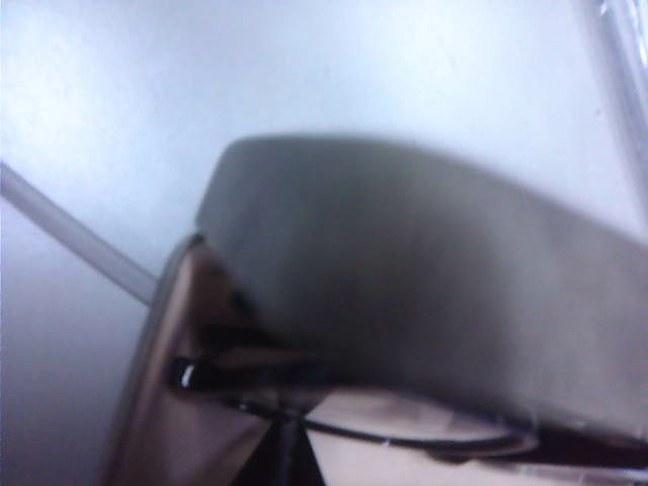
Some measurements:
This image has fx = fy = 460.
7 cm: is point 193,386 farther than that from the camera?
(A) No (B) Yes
B

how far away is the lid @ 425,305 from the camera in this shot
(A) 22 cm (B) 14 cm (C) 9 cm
B

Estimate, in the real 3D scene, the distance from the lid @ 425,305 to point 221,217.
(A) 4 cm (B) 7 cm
B

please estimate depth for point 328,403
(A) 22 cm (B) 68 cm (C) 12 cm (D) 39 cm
C

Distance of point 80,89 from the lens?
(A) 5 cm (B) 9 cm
B

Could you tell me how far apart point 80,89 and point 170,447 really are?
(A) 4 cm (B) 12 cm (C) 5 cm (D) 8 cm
D

